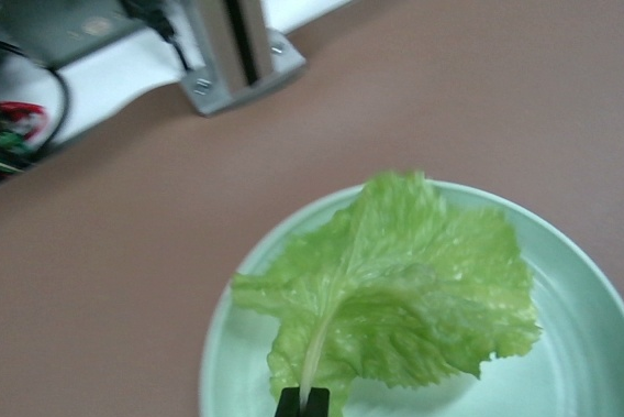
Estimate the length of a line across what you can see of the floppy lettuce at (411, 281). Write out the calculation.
Actual span ≈ 11.5 cm
Endpoints: (274, 340), (515, 238)
Span in pixels = √((515 − 274)² + (340 − 238)²) = 262 px
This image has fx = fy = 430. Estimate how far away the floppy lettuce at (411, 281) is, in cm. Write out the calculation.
Distance = focal length × actual span / span in pixels = 430 × 11.5 / 262 = 18.9 cm
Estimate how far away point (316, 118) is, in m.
0.274
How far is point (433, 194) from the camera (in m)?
0.193
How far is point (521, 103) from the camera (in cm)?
27.1
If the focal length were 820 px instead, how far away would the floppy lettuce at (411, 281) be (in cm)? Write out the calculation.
Distance = focal length × actual span / span in pixels = 820 × 11.5 / 262 = 36.0 cm
